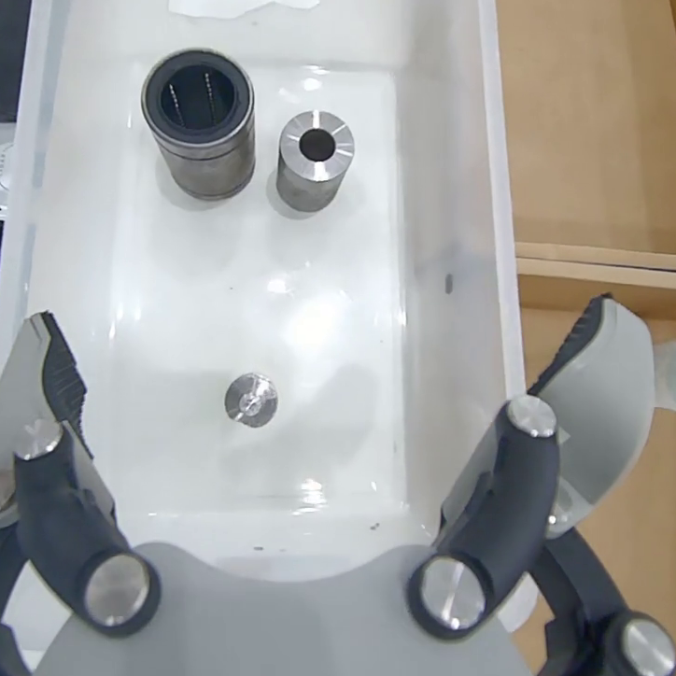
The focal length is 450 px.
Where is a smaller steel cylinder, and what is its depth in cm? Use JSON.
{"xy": [314, 143], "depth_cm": 23.2}
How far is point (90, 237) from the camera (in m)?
0.26
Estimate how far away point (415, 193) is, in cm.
26.9
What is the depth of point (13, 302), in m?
0.15
